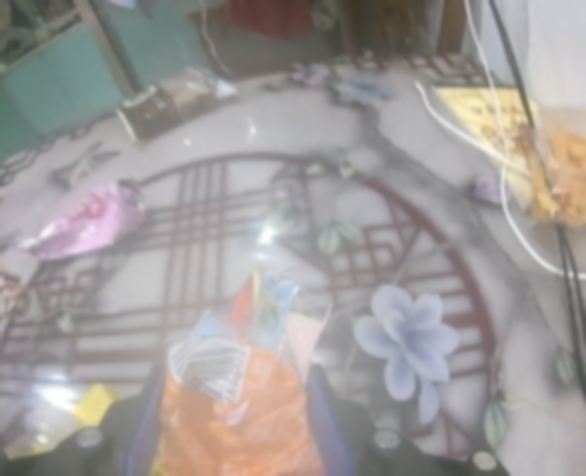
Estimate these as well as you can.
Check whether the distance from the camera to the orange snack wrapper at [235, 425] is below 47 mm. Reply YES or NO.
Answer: NO.
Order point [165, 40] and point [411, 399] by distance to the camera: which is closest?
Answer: Point [411, 399].
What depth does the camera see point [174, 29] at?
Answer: Roughly 842 mm.
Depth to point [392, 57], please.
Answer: Roughly 483 mm.
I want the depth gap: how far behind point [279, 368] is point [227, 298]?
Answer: Roughly 147 mm.
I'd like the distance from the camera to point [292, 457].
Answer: Roughly 96 mm.
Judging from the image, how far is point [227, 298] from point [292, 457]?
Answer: Roughly 165 mm.
